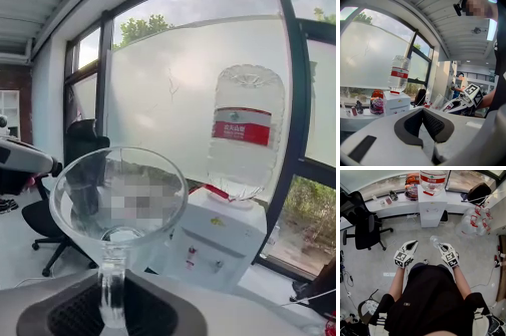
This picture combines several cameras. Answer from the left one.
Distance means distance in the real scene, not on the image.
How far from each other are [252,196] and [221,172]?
0.490ft

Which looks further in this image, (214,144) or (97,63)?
(97,63)

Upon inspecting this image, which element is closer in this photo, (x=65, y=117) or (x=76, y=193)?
(x=76, y=193)

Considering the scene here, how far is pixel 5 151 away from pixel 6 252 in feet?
5.220

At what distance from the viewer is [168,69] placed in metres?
1.230

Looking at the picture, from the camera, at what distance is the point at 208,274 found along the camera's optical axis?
0.540 meters

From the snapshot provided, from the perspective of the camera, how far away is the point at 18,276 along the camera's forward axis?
58.8 cm

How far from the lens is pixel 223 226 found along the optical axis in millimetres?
486

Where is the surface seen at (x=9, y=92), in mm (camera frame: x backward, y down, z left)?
(-1707, -1579, 2691)

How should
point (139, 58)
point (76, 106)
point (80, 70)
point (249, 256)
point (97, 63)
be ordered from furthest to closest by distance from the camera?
1. point (76, 106)
2. point (80, 70)
3. point (97, 63)
4. point (139, 58)
5. point (249, 256)

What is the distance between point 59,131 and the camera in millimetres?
2004

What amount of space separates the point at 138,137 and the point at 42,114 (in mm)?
1888

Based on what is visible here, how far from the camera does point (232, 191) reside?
0.535 meters

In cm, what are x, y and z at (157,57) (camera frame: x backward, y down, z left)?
(-126.2, -98.7, 3.4)

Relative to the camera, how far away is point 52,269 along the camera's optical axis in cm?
79.9

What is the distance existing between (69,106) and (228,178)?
8.196ft

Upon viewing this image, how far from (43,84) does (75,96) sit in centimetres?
64.4

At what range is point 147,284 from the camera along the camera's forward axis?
7.1 cm

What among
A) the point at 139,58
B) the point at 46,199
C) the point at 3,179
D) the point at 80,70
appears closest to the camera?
the point at 3,179

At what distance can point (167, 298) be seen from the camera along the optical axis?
5.8 centimetres

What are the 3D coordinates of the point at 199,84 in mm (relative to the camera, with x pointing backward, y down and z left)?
(-1135, -620, -261)

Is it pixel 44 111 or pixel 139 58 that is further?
pixel 44 111

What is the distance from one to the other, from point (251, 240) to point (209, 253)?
0.165m
